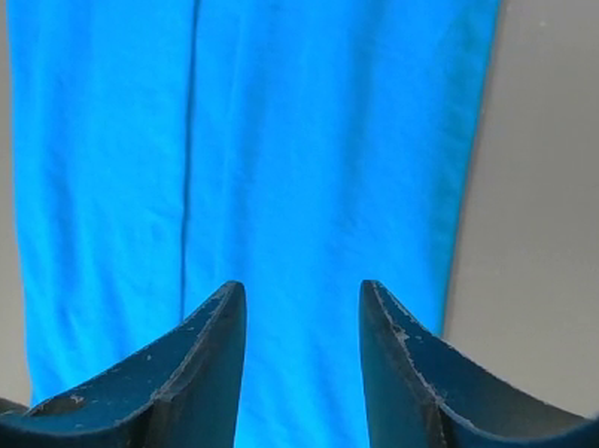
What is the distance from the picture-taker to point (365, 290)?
0.134m

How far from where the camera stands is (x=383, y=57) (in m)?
0.222

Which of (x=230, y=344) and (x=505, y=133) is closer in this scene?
(x=230, y=344)

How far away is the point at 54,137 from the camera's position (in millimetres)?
302

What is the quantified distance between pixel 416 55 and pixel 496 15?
0.031 m

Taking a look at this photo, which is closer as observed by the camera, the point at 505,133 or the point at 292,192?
the point at 505,133

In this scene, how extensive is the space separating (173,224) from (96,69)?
0.082 metres

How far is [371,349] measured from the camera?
12.1 centimetres

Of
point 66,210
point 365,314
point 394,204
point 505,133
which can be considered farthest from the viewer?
point 66,210

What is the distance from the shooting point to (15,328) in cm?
35.8

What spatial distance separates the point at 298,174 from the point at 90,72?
0.384ft

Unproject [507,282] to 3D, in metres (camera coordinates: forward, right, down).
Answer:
(0.229, 0.082, 0.023)

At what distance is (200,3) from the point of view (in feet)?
0.812

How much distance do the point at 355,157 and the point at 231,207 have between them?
0.064 m

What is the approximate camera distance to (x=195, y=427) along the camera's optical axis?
83 millimetres

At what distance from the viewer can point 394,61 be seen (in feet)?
0.725

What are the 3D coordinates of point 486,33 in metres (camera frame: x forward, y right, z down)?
(0.205, 0.067, -0.068)

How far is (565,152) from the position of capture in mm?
208

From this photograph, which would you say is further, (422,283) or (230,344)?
(422,283)

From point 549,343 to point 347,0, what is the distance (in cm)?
15.5

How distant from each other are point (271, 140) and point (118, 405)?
187 millimetres

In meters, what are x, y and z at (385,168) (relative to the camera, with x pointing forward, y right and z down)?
(0.235, 0.035, -0.022)

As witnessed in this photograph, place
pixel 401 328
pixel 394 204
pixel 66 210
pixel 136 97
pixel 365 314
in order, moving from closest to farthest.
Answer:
pixel 401 328
pixel 365 314
pixel 394 204
pixel 136 97
pixel 66 210
